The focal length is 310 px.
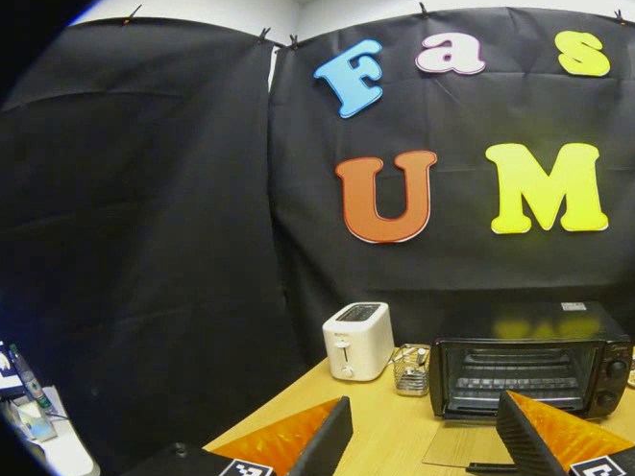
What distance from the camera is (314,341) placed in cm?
99.5

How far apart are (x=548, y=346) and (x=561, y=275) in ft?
1.339

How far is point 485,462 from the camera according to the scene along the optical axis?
27.7 centimetres

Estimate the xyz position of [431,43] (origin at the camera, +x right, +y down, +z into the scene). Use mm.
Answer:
(291, -749, 782)

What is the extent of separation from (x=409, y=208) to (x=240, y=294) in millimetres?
554

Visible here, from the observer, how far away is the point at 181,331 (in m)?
0.739

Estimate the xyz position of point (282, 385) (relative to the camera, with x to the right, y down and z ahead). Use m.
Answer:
(-0.153, 0.543, 0.928)

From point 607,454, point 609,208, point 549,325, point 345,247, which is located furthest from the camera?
point 345,247

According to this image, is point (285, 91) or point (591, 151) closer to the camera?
point (591, 151)

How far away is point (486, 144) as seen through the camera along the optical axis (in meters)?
0.716

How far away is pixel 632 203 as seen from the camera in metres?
0.476

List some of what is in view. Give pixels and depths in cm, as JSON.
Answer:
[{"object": "boxy black oven", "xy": [529, 362], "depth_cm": 45.0}]

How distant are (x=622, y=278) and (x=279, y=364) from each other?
42.21 inches

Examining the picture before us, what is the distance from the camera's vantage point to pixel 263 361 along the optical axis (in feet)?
2.931

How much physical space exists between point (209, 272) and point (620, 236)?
3.617ft

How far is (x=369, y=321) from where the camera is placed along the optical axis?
0.631m

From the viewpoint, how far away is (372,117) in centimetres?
88.8

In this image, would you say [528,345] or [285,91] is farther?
[285,91]
